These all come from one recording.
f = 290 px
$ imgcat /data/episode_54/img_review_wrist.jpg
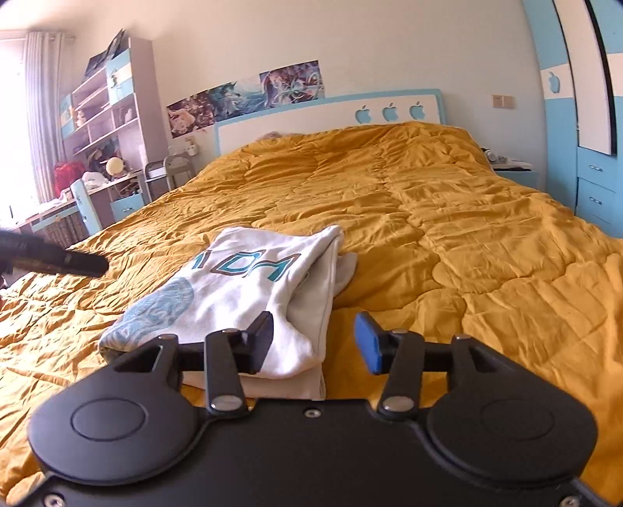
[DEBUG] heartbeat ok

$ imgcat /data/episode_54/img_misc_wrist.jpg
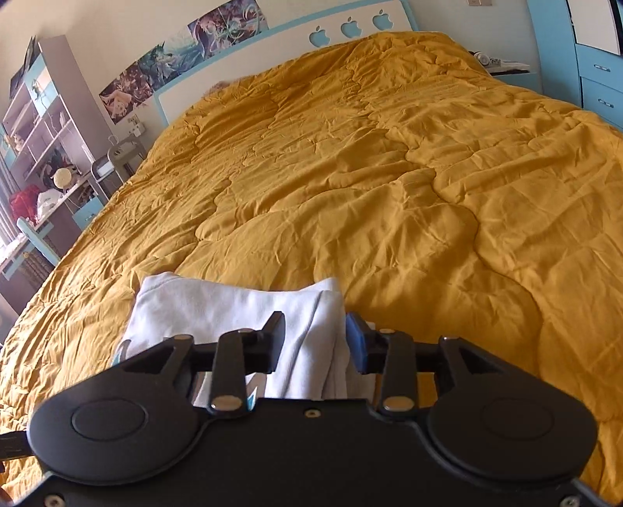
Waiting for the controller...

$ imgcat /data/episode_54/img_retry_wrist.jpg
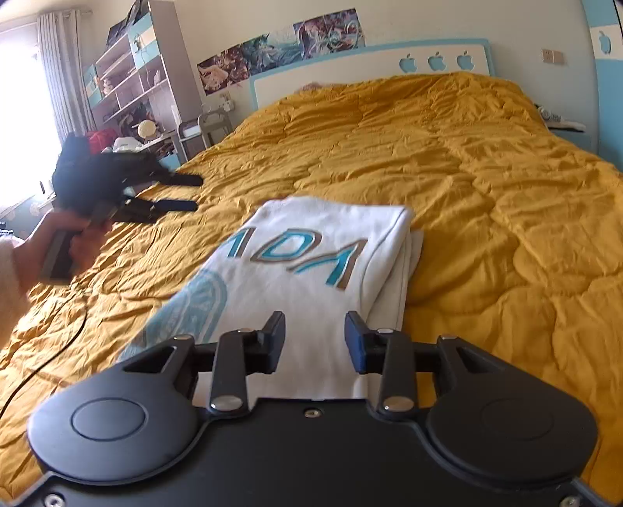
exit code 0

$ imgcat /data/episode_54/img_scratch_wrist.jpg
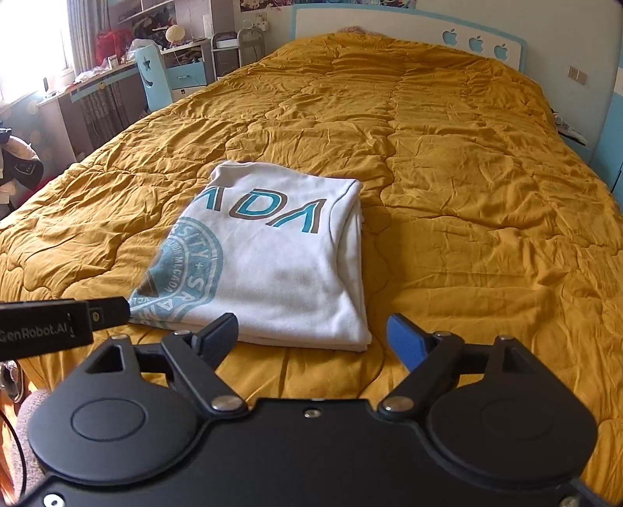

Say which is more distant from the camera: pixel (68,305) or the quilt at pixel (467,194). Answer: quilt at pixel (467,194)
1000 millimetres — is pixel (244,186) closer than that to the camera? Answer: yes
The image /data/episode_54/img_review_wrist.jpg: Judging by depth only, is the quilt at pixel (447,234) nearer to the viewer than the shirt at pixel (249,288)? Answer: no
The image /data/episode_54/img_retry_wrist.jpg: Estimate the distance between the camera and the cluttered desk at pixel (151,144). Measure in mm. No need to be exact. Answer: 1725
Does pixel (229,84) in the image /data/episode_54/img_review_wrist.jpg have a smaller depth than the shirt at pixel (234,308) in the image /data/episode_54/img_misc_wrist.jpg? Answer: no
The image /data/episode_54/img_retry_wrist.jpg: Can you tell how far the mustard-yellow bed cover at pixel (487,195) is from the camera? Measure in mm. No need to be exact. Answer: 372
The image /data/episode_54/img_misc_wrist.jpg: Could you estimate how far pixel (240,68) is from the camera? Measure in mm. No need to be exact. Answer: 1322
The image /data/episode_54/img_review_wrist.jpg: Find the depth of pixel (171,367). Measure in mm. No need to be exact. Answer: 66
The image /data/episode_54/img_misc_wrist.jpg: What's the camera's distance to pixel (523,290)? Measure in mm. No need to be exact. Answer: 161
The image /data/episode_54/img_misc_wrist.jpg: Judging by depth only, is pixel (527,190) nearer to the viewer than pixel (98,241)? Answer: yes
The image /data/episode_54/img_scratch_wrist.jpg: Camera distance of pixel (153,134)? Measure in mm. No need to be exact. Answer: 662
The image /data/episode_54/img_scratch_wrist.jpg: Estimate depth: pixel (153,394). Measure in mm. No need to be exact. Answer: 52
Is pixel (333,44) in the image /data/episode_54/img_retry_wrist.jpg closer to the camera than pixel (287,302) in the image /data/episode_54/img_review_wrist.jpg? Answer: no
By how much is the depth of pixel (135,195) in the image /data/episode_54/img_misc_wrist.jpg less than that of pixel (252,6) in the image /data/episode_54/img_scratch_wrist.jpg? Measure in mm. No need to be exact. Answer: 519
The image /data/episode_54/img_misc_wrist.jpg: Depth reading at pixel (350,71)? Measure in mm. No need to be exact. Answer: 1005
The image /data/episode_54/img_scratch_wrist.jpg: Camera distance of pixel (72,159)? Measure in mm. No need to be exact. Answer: 1448
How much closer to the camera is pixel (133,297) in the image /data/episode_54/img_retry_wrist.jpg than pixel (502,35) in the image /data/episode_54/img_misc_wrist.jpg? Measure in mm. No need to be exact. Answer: 676
